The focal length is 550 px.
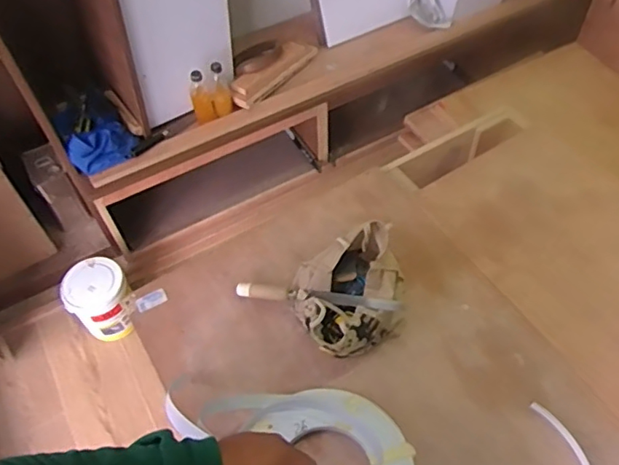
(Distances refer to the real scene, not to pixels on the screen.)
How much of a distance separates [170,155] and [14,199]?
0.457 metres

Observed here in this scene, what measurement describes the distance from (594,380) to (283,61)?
118.8 cm

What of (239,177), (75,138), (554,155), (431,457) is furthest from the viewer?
(239,177)

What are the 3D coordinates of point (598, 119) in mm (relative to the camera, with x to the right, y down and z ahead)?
(890, -346, 1680)

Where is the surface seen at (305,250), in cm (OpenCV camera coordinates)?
(-0.8, 3.5, 108.2)

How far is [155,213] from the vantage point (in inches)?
68.08

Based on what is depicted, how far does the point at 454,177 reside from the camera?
1.164 meters

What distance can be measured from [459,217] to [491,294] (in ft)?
0.596

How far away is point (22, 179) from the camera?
162.9 cm

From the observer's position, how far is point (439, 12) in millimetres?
1746

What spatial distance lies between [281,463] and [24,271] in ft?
4.715

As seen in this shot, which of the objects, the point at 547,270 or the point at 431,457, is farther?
the point at 547,270

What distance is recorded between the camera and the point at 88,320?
1.538 meters

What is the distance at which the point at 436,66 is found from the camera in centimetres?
193.9

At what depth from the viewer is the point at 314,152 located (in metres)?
1.822

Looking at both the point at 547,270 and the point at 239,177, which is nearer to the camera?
the point at 547,270

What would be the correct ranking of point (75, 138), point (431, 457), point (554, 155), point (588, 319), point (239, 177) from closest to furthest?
point (431, 457) → point (588, 319) → point (554, 155) → point (75, 138) → point (239, 177)

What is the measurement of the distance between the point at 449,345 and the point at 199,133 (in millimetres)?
958

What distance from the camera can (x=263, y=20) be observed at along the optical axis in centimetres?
177.0

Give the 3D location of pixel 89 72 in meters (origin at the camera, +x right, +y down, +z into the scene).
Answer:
(-0.653, -0.473, 1.620)

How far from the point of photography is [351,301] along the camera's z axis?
90.6 centimetres

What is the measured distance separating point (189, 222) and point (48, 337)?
534 millimetres

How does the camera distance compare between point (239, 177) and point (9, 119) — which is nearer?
point (9, 119)
